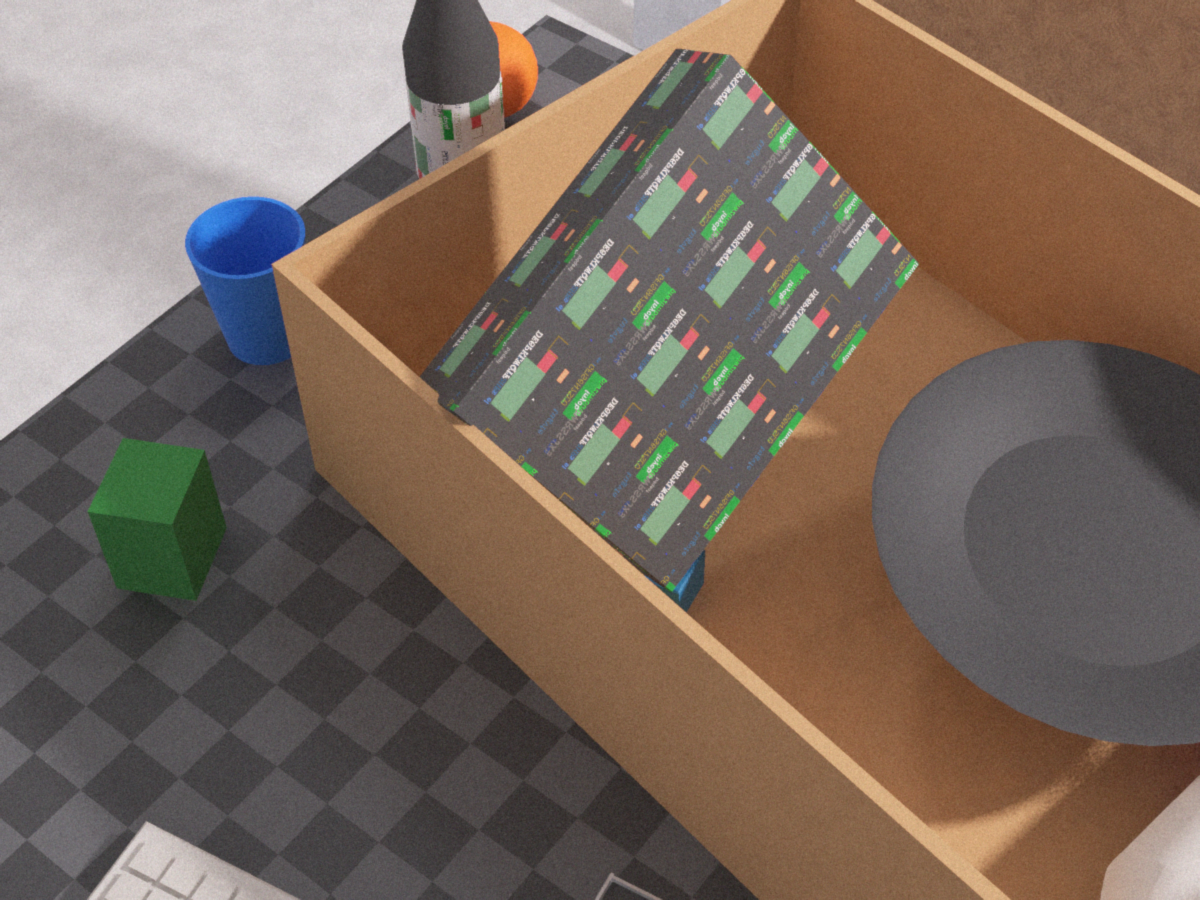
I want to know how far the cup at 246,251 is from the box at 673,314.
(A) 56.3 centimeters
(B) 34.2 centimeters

B

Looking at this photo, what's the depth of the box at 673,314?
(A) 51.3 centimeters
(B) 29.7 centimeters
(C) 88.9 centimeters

C

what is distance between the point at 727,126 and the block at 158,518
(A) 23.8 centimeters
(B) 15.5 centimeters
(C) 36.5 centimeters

C

